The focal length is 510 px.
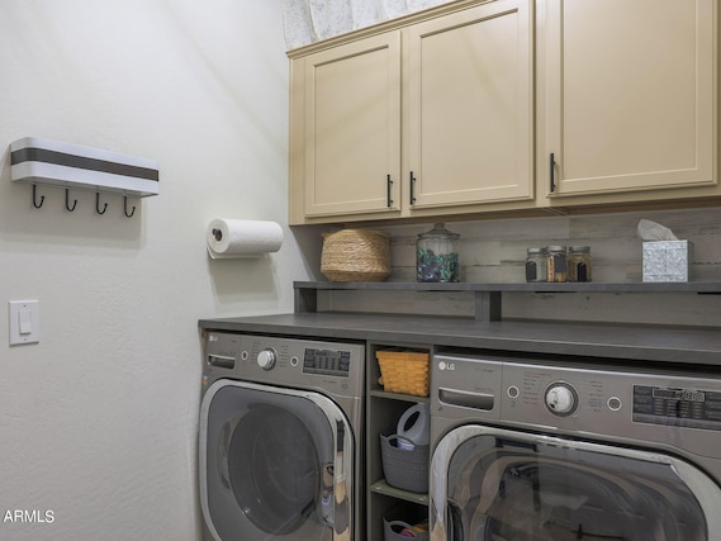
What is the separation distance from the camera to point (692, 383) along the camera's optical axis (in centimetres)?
111

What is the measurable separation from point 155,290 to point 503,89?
1.44m

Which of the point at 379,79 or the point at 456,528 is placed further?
the point at 379,79

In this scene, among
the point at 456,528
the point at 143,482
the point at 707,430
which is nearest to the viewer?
the point at 707,430

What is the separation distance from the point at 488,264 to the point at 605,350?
3.28 feet

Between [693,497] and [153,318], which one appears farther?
[153,318]

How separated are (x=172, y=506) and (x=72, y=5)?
173 cm

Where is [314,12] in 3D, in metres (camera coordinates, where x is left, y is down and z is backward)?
(0.21, -1.18, -2.33)

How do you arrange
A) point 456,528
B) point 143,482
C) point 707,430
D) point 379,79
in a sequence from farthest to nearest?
point 379,79 → point 143,482 → point 456,528 → point 707,430

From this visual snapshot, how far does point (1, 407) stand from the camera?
144cm

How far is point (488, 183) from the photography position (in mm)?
1882

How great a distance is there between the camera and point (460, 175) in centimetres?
195

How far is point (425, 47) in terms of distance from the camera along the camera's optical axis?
6.61ft

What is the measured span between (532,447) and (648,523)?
0.95ft

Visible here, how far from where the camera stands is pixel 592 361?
4.35 feet

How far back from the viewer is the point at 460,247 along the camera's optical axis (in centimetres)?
228

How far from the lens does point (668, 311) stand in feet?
5.97

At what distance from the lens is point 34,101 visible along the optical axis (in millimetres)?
1528

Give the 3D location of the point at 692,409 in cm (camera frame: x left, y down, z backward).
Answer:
(-72, 30, -111)

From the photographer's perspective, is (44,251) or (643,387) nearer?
(643,387)

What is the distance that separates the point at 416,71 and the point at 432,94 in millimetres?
126

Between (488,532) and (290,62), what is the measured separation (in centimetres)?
209

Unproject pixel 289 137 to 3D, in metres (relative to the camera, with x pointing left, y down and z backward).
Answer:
(0.33, -0.63, -2.41)
